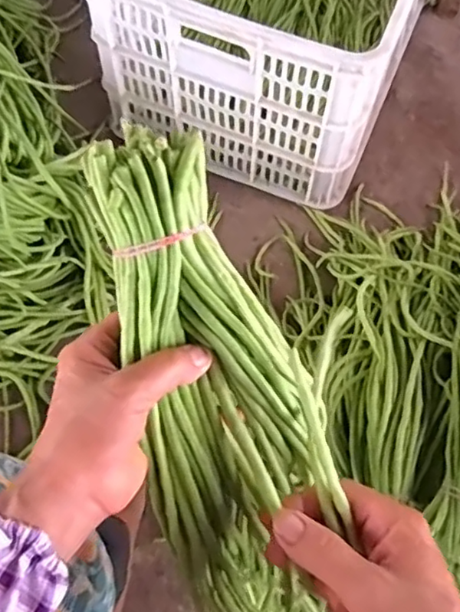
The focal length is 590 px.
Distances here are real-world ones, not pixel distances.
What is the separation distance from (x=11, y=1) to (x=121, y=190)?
3.107 ft

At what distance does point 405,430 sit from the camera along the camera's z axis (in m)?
0.640

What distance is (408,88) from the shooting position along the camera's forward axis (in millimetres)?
1038

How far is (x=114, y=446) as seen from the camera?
1.021 ft

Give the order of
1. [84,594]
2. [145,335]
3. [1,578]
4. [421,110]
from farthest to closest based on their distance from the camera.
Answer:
1. [421,110]
2. [84,594]
3. [145,335]
4. [1,578]

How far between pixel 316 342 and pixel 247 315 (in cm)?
46.3

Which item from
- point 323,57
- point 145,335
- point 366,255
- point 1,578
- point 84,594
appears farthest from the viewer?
point 366,255

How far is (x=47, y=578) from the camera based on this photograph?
29.4cm

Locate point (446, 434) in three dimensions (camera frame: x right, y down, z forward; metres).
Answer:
(0.231, 0.135, 0.635)

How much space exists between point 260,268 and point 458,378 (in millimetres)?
357

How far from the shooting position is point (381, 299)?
77.5cm

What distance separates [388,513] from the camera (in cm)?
32.2

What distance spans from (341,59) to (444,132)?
42.9 centimetres

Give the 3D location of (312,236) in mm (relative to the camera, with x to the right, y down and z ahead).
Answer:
(132, -113, 939)

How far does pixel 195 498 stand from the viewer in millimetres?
360

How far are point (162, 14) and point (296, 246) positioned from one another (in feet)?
1.292

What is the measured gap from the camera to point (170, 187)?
12.77 inches

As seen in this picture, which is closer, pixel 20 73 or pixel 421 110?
pixel 20 73

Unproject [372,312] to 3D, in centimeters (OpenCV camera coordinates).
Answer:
(18.9, 0.7, 77.9)

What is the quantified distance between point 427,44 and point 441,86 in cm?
10.7

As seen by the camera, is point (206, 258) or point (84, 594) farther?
point (84, 594)

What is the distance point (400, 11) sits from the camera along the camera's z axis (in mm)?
673

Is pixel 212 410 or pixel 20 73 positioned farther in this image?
pixel 20 73
